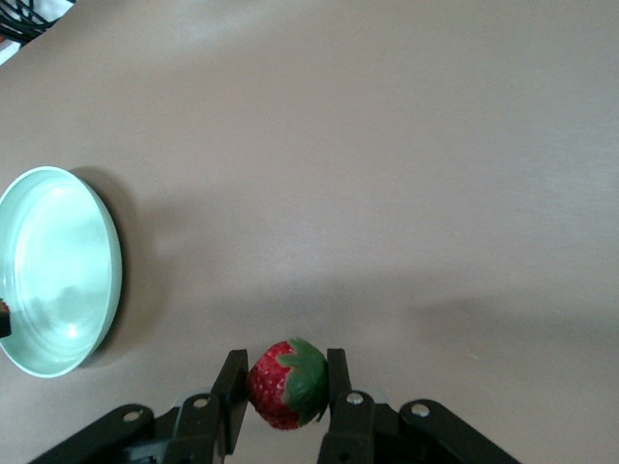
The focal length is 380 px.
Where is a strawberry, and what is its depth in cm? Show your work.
Location: (286, 381)
Edge pixels: (253, 404), (326, 364)
Size in the image = √((326 − 253)² + (404 − 364)²) = 83 px
True size ≈ 3.1 cm
Depth = focal length × true size ÷ size in the image = 380 × 3.1 ÷ 83 = 14.2 cm
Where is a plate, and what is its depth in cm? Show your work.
Location: (61, 265)
Edge pixels: (60, 169), (60, 374)
Size in the image = 374 − 169 = 205 px
True size ≈ 18.9 cm
Depth = focal length × true size ÷ size in the image = 380 × 18.9 ÷ 205 = 35.0 cm
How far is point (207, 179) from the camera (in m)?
0.308
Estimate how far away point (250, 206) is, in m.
0.290
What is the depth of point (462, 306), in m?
0.225
